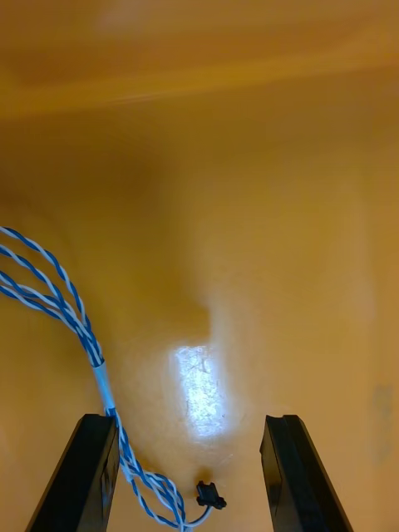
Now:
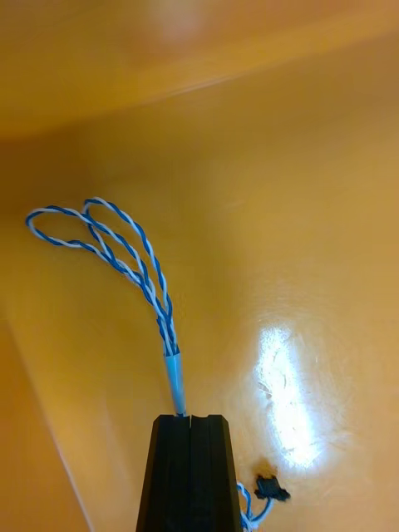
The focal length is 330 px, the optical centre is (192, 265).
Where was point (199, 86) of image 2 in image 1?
[96, 104]
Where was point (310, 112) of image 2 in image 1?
[215, 146]
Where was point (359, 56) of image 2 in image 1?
[266, 95]
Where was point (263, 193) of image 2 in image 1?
[163, 226]
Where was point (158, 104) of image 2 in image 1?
[46, 118]
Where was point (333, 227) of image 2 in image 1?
[232, 263]
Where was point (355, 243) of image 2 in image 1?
[251, 278]
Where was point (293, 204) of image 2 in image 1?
[193, 238]
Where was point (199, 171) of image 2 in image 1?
[94, 199]
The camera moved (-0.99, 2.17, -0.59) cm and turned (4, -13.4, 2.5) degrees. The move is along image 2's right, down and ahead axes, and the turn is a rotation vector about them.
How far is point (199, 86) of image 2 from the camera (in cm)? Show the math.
Match in image 1: (96, 104)
Lens distortion: small
Corrected for the turn = (96, 104) rotated by (-4, 13.4, -2.5) degrees = (171, 140)
Disparity in y = 140 - 86 = 54 px
Pixels from centre = 140 - 265 = -125 px
Depth = (focal length * move down - pixels from centre * move ahead) / disparity = (330 * 2.17 - (-125) * (-0.59)) / 54 = (716.1 - 73.75) / 54 = 642.35 / 54 = 11.9 cm
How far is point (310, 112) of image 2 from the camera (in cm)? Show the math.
Match in image 1: (215, 146)
Lens distortion: small
Corrected for the turn = (215, 146) rotated by (-4, 13.4, -2.5) degrees = (289, 164)
Disparity in y = 164 - 112 = 52 px
Pixels from centre = 164 - 265 = -101 px
Depth = (focal length * move down - pixels from centre * move ahead) / disparity = (330 * 2.17 - (-101) * (-0.59)) / 52 = (716.1 - 59.59) / 52 = 656.51 / 52 = 12.6 cm
